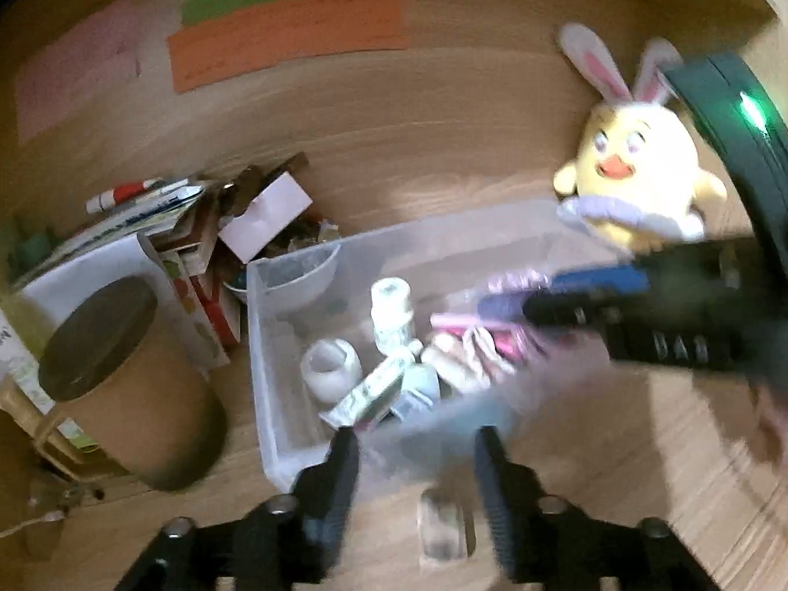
What distance separates the white bottle at [394, 316] from the camera? I need it in mm. Answer: 233
I need the width of the white bottle at [394, 316]. I need it in mm. Answer: 28
Give me the range from the camera to the brown mug at [116, 371]. I need it in mm. Answer: 121
How far do you reckon the white bottle at [394, 316] is from the brown mug at [116, 371]? I need it in mm. Answer: 170
